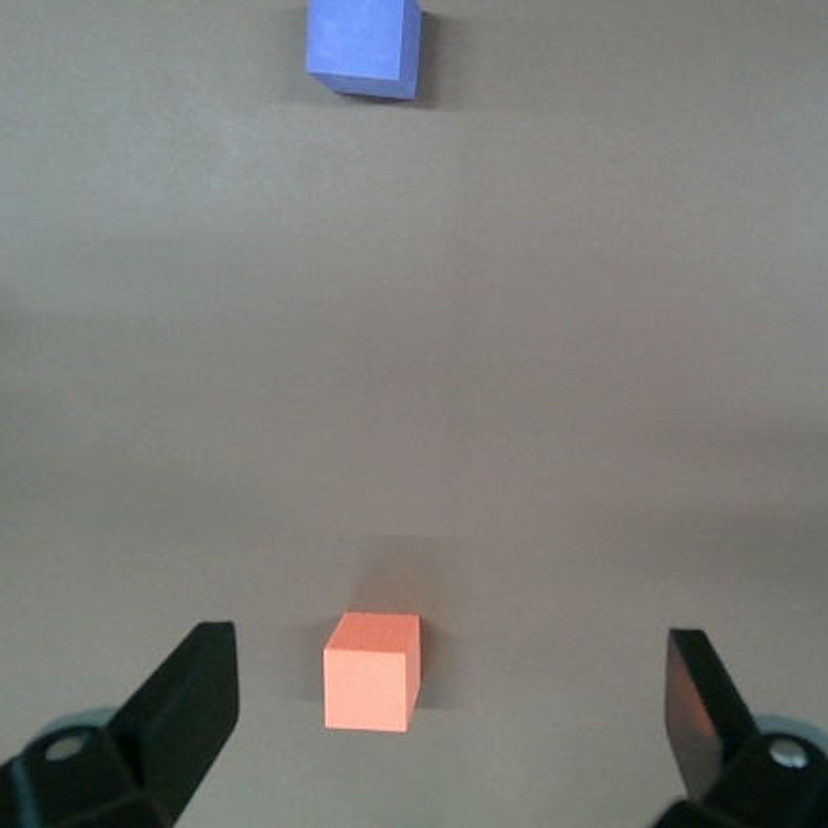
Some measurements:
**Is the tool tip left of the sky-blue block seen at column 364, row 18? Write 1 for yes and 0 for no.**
0

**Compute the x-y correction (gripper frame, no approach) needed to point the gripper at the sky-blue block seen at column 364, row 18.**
Left 0.074 m, up 0.243 m.

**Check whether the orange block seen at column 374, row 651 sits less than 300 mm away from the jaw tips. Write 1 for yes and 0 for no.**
0

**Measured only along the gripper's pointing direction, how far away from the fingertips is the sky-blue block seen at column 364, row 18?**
0.316 m.

